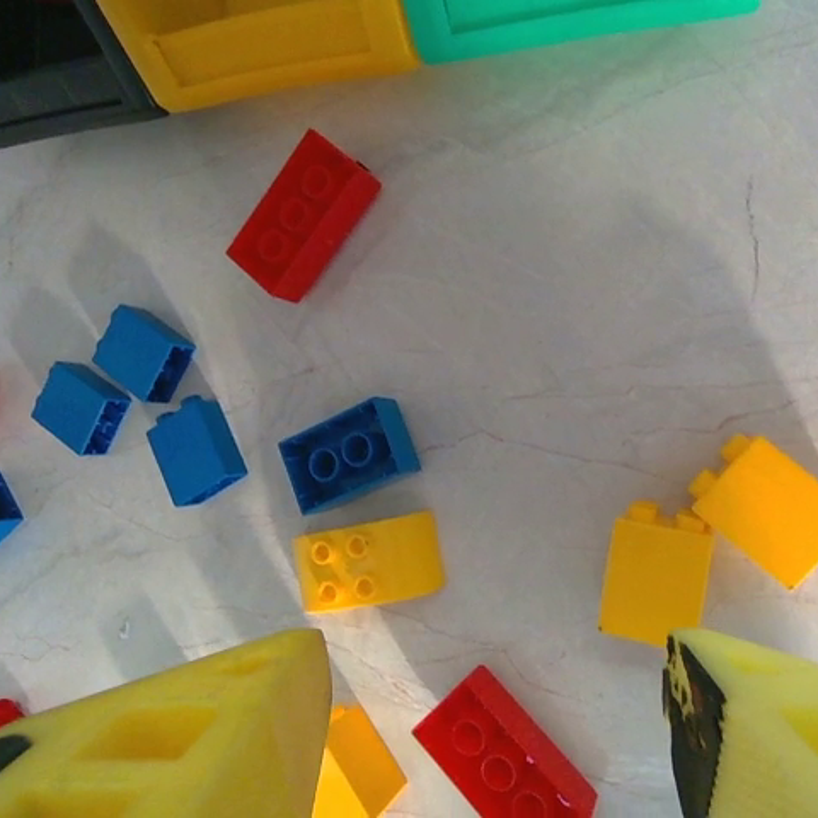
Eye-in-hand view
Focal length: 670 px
Were the yellow lego near (762, 501) exchanged with an item placed at the very middle of the picture, in which direction, left or right, would the yellow lego near (762, 501) be carried?
Answer: Left
If this image were projected onto a see-through screen, is the yellow lego near (762, 501) on the right or left for viewers on the projector's side?
Answer: Right
Which side of the blue lego near (142, 353), left or right in the image, would need padding to protect it from a sideways knock against the blue brick near (358, 450)?
Answer: Right
Splitting the image with a vertical line between the blue brick near (358, 450) and the blue lego near (142, 353), is the blue lego near (142, 353) in the left or right part?
Answer: Left
